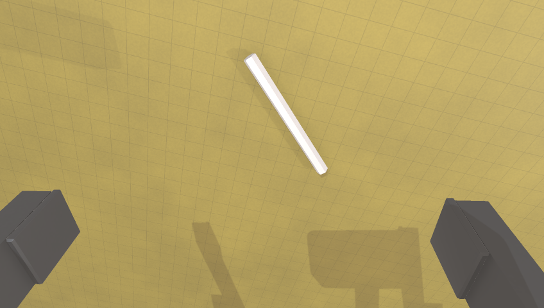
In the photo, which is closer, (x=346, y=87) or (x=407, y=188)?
(x=346, y=87)

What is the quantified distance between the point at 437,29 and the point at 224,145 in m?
0.106

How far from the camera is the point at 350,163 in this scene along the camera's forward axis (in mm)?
163

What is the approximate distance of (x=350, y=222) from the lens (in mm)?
187

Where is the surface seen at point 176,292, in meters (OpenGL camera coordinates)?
(-0.072, -0.104, -0.240)

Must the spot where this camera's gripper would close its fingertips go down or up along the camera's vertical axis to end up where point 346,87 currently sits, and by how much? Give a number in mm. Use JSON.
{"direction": "up", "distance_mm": 47}

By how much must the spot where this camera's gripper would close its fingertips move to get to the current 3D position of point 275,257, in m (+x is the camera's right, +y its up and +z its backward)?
(0.009, -0.050, -0.117)

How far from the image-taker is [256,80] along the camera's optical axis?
0.464ft

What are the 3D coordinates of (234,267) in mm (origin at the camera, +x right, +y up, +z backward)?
(-26, -78, -219)

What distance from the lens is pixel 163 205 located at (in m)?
0.189

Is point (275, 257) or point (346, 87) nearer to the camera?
point (346, 87)

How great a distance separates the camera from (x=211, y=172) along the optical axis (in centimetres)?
17.3

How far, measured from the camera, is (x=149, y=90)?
147mm

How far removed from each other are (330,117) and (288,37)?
4.2 centimetres

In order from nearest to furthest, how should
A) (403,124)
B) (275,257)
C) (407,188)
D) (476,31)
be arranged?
1. (476,31)
2. (403,124)
3. (407,188)
4. (275,257)

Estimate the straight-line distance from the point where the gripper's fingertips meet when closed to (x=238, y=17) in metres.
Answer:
0.080

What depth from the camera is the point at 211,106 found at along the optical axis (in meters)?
0.150

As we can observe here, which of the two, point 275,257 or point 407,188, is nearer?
point 407,188

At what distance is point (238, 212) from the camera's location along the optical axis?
7.42 inches

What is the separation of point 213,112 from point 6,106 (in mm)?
104

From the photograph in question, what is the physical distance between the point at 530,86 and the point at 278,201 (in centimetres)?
12.8

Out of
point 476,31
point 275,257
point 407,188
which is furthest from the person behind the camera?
point 275,257

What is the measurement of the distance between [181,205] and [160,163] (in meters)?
0.031

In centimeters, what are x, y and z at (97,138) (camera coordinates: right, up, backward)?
(-9.0, 0.8, -16.5)

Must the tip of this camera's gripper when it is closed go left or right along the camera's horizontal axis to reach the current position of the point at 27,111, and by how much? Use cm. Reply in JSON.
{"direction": "left", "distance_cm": 11.5}

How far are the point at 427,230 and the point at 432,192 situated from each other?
2.9 centimetres

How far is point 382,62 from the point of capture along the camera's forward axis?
0.133 m
